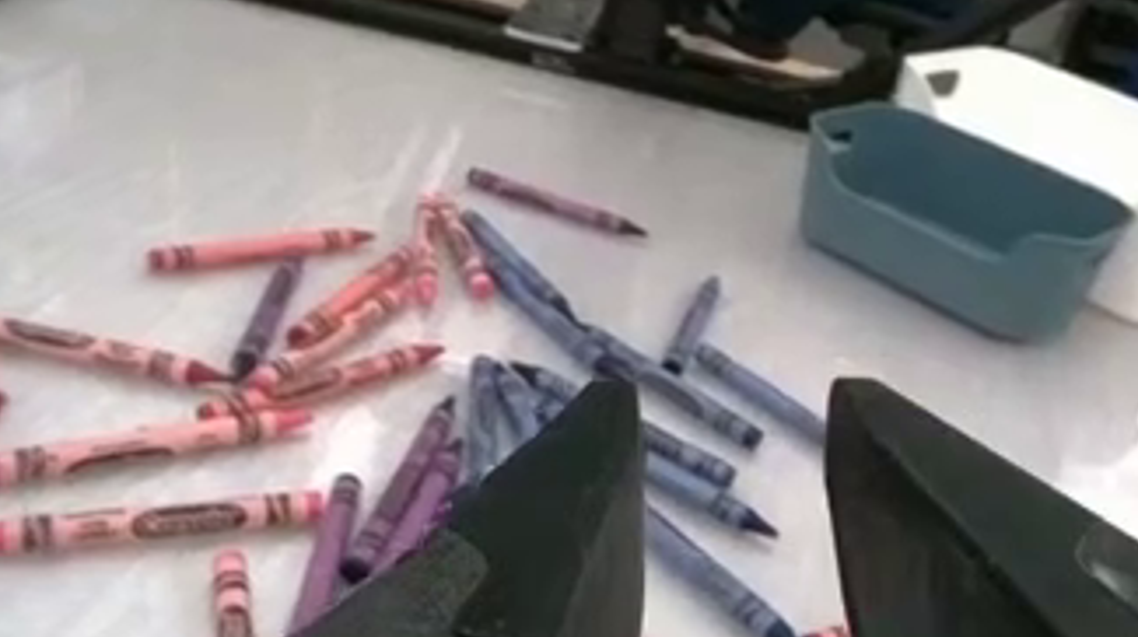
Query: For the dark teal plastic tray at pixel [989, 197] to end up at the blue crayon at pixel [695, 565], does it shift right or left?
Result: left
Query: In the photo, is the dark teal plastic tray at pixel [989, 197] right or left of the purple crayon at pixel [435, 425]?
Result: right
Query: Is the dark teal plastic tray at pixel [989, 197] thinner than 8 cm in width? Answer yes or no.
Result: no
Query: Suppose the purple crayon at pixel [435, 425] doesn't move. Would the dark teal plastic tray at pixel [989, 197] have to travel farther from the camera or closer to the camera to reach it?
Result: closer
